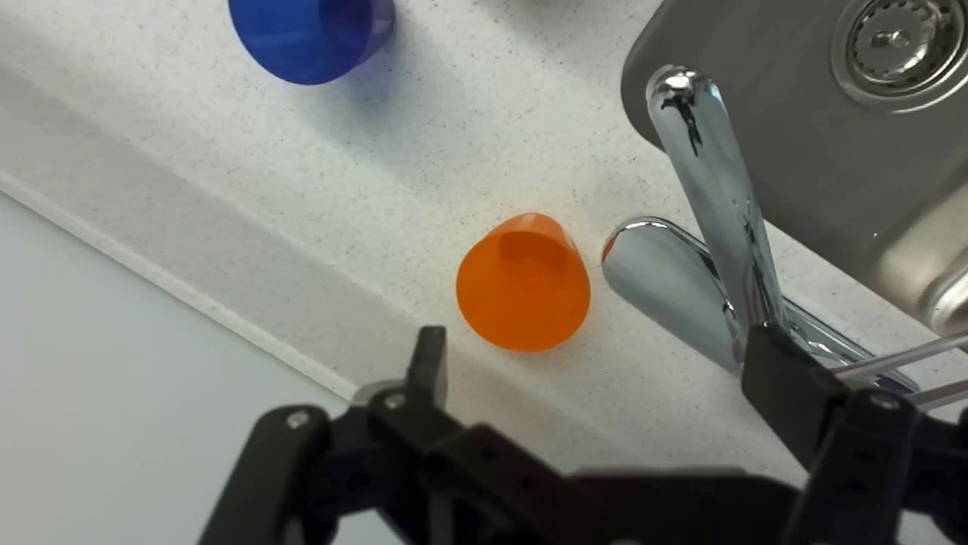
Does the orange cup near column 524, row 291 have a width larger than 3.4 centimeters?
yes

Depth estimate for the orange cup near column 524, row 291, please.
about 376 millimeters

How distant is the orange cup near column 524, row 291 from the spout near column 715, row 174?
about 175 millimeters

